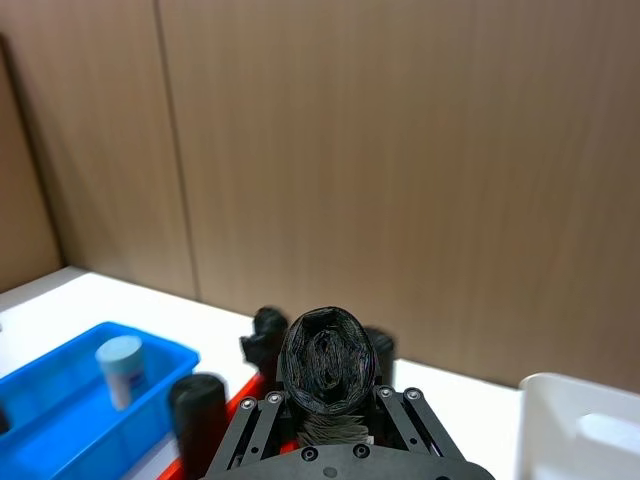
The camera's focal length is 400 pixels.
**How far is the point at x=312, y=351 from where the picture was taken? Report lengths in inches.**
5.6 in.

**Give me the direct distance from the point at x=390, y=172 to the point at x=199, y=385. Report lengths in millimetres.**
328 mm.

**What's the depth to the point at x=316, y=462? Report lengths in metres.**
0.103 m.

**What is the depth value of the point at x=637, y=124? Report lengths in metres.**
0.368 m.

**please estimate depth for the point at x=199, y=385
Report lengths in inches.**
11.7 in.

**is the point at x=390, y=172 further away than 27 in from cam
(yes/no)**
No.

